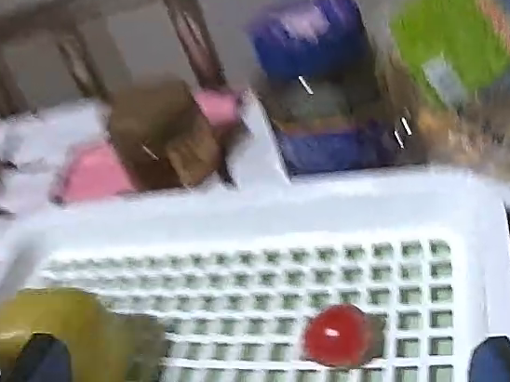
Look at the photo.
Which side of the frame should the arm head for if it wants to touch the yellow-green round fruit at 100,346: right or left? Left.
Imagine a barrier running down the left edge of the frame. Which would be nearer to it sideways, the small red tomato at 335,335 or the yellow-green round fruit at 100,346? The yellow-green round fruit.
